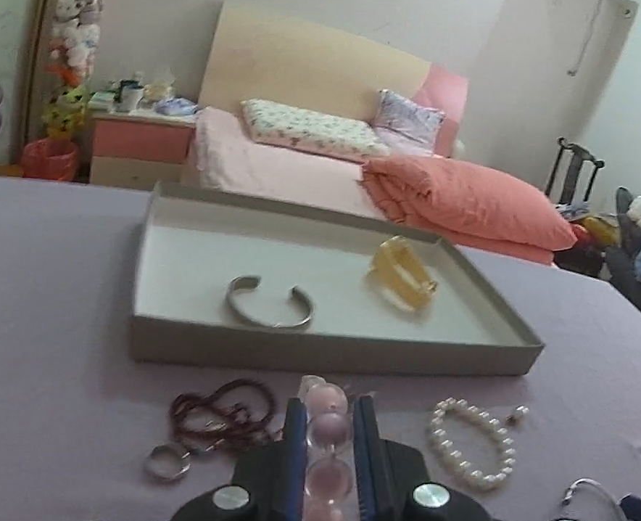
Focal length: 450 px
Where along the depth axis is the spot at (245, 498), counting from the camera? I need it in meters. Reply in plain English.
It's about 0.07 metres away.
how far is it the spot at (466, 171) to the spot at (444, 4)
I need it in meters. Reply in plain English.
The distance is about 1.38 metres.
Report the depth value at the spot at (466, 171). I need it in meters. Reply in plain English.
Close to 1.48 metres.
